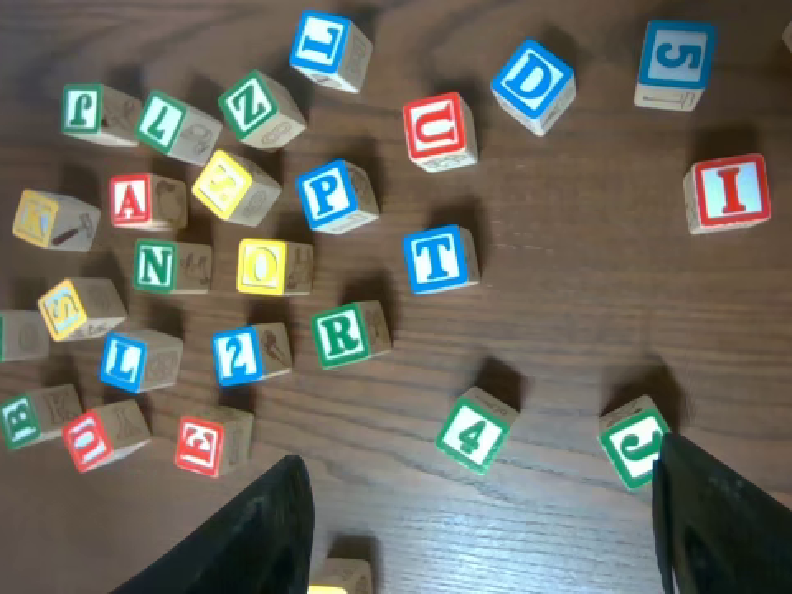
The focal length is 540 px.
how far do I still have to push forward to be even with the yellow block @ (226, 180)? about 22.5 cm
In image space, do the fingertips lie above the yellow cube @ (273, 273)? no
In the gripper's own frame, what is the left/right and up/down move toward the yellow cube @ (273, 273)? 10.8 cm left; 3.9 cm down
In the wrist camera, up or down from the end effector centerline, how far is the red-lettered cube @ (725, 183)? 1.7 cm up
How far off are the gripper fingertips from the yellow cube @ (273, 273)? about 22.9 cm
